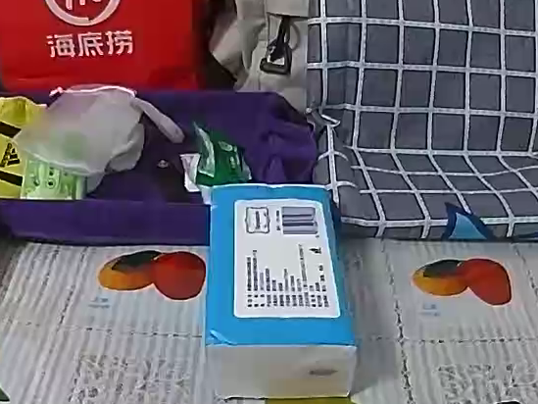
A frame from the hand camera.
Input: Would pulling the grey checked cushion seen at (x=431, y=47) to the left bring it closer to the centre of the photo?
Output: Yes.
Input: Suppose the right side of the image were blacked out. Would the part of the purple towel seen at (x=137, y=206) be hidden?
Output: No.
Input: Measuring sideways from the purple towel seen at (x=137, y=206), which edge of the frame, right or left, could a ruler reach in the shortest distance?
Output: Left.
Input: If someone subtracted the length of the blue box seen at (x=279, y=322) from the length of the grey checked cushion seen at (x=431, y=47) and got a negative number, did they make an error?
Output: Yes.
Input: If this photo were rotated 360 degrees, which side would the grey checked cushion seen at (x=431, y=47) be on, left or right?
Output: Right.
